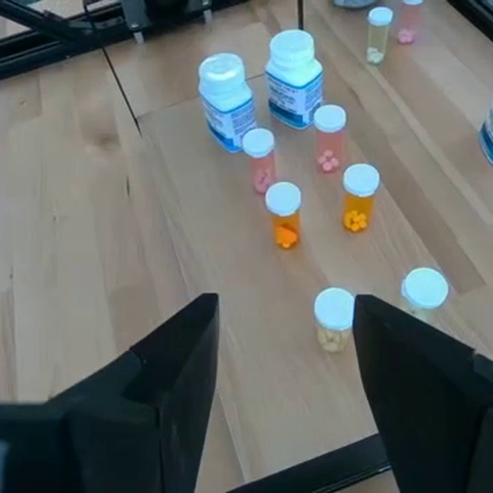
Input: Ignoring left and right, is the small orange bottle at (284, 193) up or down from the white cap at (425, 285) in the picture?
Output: up
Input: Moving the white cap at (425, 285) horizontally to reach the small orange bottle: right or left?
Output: left
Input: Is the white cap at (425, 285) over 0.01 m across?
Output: yes
